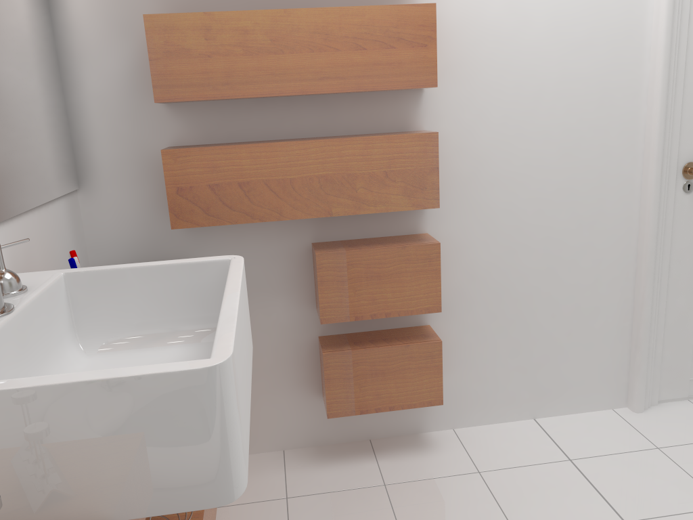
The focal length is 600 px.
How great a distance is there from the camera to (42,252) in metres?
1.62

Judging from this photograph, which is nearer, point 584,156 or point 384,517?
point 384,517

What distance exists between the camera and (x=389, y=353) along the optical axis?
2.07 metres

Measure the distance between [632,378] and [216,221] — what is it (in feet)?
5.69

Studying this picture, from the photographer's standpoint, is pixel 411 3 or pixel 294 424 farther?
pixel 294 424

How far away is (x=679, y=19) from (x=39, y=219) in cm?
214

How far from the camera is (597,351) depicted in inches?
93.1

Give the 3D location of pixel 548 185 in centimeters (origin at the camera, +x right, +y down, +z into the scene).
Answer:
(73, -27, 217)

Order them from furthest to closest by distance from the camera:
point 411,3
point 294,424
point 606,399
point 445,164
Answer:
point 606,399
point 294,424
point 445,164
point 411,3

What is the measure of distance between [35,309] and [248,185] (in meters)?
0.81

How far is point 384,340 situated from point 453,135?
2.48 ft

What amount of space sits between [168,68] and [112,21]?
28 centimetres

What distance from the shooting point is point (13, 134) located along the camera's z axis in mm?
1481

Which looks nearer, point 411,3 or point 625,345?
point 411,3

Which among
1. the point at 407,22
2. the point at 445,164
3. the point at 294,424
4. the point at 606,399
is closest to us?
the point at 407,22

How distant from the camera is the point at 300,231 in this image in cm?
209

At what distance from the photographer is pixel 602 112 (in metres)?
2.13

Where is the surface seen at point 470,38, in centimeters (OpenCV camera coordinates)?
(42, -74, 201)

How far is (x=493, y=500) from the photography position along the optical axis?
193cm

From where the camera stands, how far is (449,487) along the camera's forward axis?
201cm

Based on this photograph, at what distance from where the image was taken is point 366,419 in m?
2.30

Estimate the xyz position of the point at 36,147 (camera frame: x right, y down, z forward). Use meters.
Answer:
(-0.84, -0.30, 1.62)

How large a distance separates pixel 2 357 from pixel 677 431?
88.8 inches
